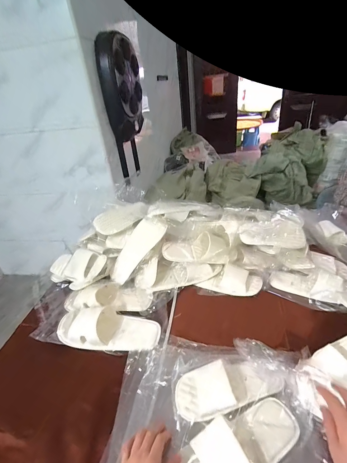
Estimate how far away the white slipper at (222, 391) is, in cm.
50.2
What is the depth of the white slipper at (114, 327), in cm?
65.1
